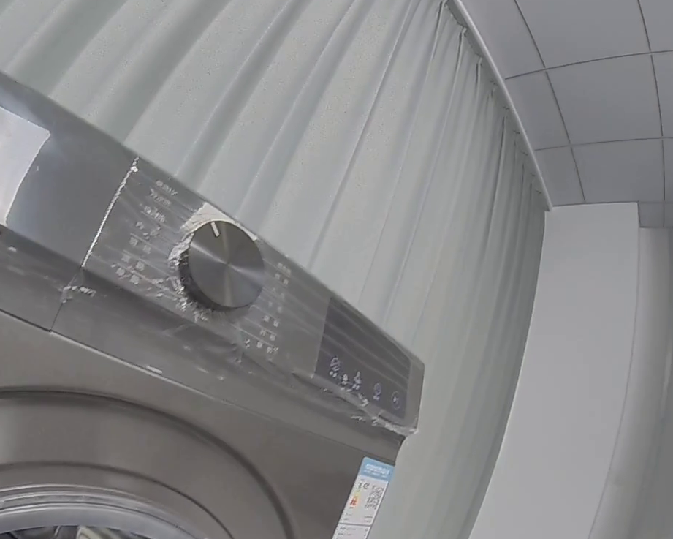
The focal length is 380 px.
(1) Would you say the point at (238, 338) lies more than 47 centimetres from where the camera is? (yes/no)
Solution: No.
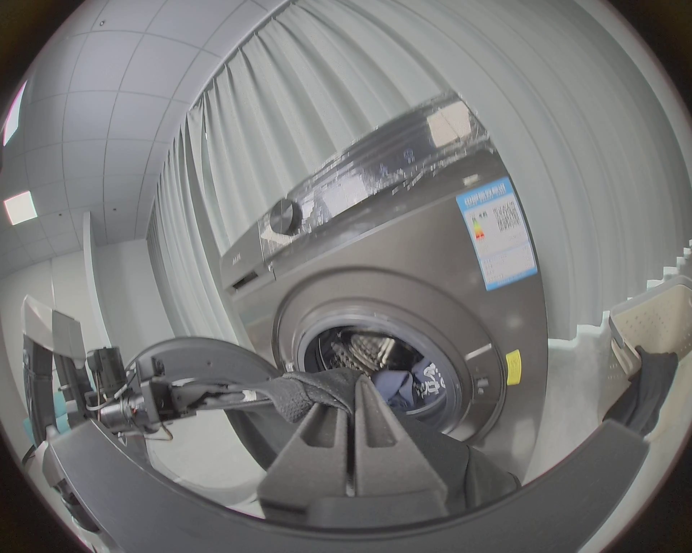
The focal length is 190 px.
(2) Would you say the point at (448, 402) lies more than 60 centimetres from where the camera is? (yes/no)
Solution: No.
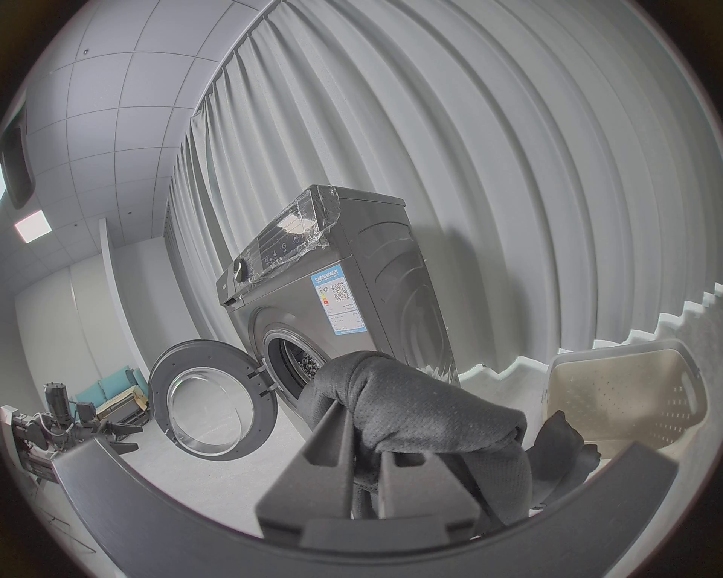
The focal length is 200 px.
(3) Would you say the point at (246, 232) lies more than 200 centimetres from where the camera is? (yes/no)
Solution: No.
